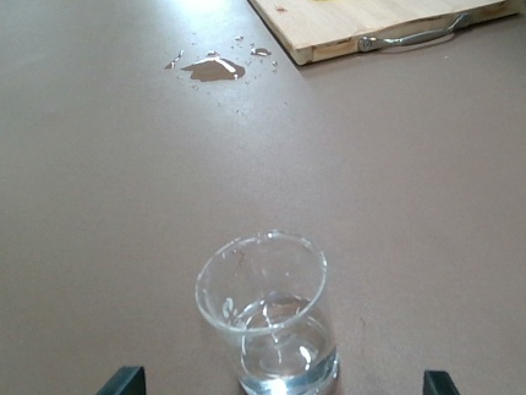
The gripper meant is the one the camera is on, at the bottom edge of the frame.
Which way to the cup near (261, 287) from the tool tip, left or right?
left
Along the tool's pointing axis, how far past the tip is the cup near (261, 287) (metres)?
0.062 metres
